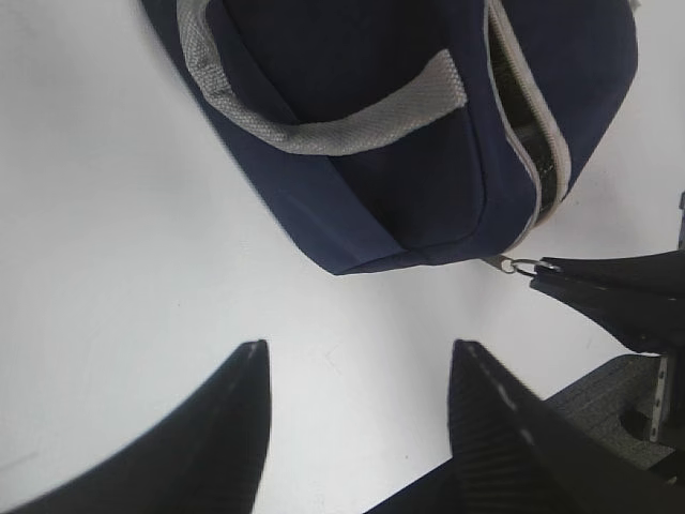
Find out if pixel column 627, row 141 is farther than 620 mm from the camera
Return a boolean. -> false
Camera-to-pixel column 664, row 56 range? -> approx. 474 mm
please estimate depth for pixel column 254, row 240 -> approx. 370 mm
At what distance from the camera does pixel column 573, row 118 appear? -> approx. 250 mm
